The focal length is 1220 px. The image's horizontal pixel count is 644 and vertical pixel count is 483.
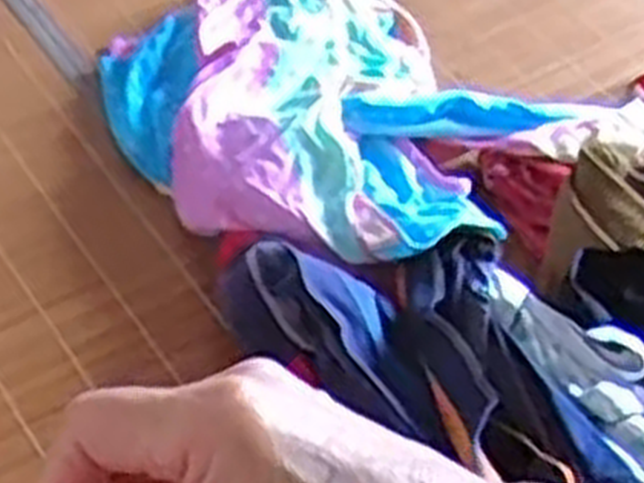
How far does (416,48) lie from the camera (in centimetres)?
127.7

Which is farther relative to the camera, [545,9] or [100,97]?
[545,9]

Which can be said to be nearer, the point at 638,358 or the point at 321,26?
the point at 638,358

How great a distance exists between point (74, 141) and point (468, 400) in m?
0.472

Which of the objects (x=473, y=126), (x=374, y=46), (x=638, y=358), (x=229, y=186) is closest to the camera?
(x=638, y=358)

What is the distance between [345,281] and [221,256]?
11.7cm

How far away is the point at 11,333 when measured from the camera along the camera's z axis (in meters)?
1.008

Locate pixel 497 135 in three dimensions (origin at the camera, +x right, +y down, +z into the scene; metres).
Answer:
(0.163, -0.098, 1.133)

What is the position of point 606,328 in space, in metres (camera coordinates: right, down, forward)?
(0.218, 0.067, 0.930)

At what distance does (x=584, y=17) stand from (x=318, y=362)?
605mm

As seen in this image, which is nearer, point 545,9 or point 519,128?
point 519,128

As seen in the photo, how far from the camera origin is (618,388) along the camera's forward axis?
893 millimetres

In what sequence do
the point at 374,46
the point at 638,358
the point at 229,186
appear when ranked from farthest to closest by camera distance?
the point at 374,46 → the point at 229,186 → the point at 638,358

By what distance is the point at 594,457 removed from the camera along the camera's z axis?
0.829 meters

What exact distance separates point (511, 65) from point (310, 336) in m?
0.514

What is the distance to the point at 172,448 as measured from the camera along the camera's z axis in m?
0.288

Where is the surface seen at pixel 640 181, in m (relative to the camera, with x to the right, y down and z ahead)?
(0.285, -0.053, 1.087)

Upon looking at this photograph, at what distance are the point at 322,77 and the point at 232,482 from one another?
923mm

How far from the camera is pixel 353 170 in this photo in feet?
3.436

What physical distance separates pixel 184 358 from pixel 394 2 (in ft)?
1.686

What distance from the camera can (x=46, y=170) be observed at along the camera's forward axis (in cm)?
112.9

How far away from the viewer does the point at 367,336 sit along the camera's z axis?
96.6 centimetres

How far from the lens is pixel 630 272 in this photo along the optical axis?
3.181 feet
